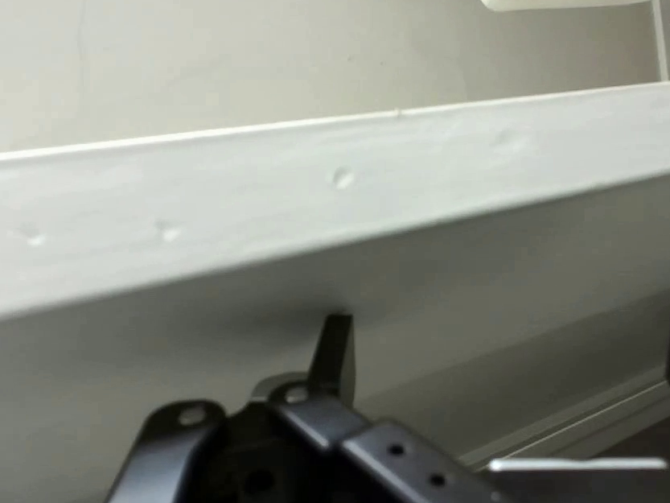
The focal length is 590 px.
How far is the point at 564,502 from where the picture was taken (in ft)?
0.28

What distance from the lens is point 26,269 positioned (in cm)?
11.5

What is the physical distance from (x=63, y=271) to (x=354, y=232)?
58 mm

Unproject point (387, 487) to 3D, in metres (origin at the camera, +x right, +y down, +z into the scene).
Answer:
(0.007, 0.033, 0.083)

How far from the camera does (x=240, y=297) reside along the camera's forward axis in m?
0.13

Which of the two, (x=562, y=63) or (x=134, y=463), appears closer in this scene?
(x=134, y=463)

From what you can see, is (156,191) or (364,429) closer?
(364,429)

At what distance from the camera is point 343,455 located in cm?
9.1

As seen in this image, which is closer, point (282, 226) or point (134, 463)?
point (134, 463)

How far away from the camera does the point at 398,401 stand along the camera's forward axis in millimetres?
233

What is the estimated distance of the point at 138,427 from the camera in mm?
167

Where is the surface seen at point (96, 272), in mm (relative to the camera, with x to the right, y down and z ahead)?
(-45, 4, 117)

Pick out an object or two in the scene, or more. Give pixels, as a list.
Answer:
- closet door (431, 270)

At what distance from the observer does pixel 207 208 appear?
0.13 metres

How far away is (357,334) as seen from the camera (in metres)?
0.17

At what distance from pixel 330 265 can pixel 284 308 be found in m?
0.02
